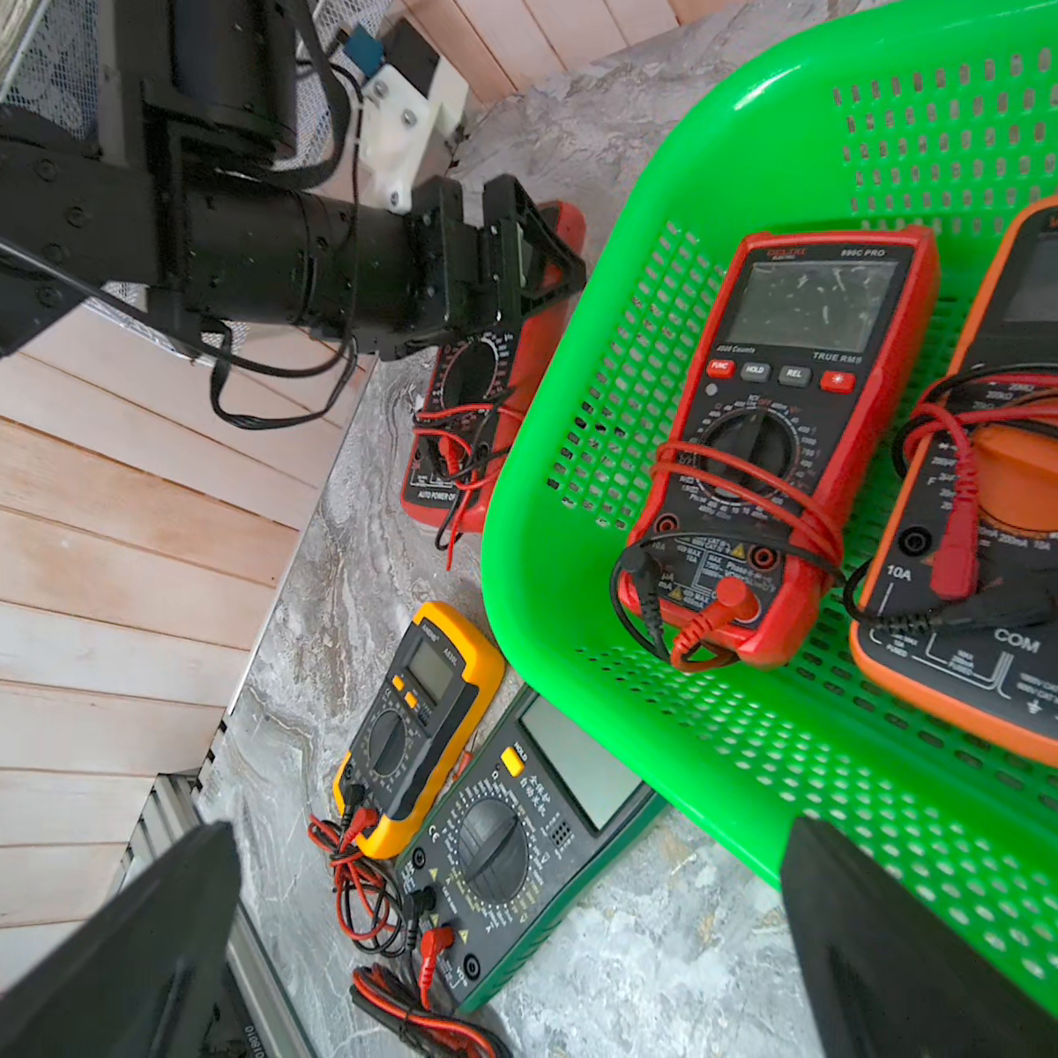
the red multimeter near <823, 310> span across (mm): 77
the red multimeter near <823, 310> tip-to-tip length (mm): 171
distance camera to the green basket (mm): 223
